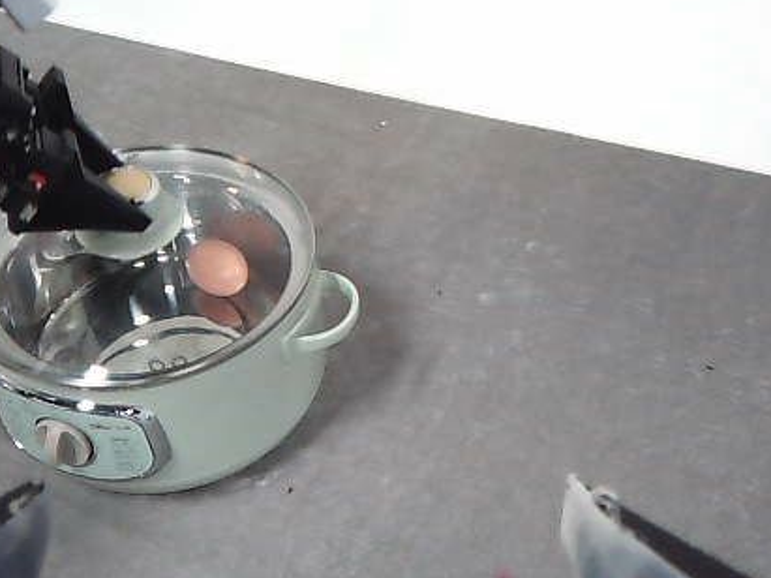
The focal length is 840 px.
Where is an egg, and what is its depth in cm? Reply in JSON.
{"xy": [216, 263], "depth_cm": 65.8}
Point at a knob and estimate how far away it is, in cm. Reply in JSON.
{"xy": [66, 445], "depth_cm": 53.2}
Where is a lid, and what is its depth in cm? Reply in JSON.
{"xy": [66, 314], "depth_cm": 66.2}
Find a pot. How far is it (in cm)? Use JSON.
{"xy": [145, 381], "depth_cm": 50.3}
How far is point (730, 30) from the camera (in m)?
0.76
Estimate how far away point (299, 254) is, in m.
0.58
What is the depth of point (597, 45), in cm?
81.9
